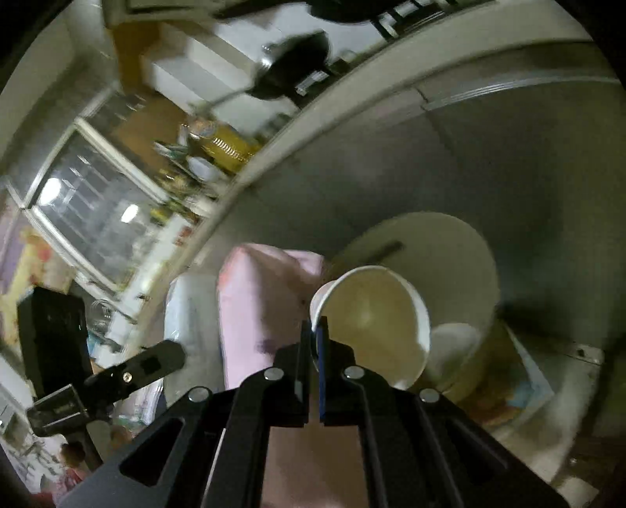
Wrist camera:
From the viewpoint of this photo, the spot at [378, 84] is 209 mm away.
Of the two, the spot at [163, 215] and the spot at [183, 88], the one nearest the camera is the spot at [183, 88].
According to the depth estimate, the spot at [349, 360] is 91 mm from the camera.
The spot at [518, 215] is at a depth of 237 mm.
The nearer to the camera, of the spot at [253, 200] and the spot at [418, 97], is the spot at [418, 97].
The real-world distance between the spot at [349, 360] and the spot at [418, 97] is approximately 278 mm.
